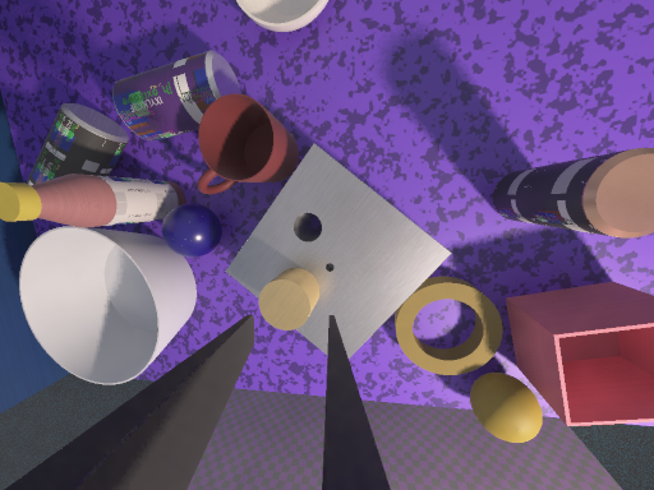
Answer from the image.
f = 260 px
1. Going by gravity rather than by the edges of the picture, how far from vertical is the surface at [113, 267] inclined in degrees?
About 90 degrees
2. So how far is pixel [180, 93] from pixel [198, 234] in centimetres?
About 14.5 cm
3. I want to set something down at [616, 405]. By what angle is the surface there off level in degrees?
About 90 degrees
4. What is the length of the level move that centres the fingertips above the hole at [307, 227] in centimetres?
About 4.5 cm
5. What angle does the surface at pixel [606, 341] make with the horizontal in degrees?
About 0 degrees
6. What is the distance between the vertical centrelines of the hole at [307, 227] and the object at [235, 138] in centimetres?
About 10.3 cm
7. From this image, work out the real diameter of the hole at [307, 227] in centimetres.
About 3.0 cm
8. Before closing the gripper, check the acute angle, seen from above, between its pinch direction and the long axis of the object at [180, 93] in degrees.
About 10 degrees
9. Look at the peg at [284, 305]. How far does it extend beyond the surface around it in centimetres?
About 4.0 cm
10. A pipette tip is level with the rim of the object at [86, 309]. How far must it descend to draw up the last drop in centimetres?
About 8.4 cm
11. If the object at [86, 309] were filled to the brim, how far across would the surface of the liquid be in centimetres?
About 19.3 cm
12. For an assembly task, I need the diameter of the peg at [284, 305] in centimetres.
About 4.9 cm
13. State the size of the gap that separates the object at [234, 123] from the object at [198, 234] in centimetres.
About 2.4 cm
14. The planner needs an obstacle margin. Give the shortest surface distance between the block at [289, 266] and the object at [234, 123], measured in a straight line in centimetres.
About 1.8 cm
